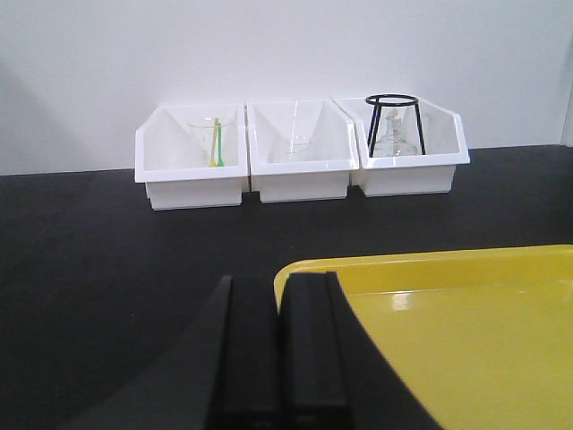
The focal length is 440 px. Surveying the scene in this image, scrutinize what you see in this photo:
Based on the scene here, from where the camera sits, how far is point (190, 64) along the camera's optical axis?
77.4 cm

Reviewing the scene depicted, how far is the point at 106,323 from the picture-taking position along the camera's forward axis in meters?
0.413

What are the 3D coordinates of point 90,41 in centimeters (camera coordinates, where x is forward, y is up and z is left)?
(74.6, 26.0, 31.4)

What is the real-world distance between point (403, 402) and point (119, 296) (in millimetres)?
428

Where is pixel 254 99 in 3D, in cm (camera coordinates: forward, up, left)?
(80.8, 17.7, 4.2)

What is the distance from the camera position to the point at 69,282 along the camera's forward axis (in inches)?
18.87

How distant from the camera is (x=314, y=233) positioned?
56.5cm

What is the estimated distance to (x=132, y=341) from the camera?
15.31 inches

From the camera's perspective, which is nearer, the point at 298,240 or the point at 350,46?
the point at 298,240

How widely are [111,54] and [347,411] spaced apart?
79.9cm

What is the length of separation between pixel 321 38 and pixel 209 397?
2.558 feet

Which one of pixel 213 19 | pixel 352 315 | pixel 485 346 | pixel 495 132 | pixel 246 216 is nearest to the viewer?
pixel 352 315

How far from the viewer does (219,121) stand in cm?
79.7

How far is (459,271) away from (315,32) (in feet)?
1.659

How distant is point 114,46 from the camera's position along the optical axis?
75.2 cm

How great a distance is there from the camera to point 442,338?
0.376 meters

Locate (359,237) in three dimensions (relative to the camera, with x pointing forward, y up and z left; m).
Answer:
(0.551, -0.052, -0.102)

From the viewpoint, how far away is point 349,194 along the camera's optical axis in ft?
2.223

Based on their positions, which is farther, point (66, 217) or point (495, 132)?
point (495, 132)

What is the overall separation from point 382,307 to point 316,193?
0.871ft

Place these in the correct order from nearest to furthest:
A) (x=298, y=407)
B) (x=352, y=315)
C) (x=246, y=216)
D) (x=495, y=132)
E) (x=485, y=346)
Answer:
(x=298, y=407) < (x=352, y=315) < (x=485, y=346) < (x=246, y=216) < (x=495, y=132)

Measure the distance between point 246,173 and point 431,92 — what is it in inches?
16.94

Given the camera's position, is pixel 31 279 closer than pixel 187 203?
Yes
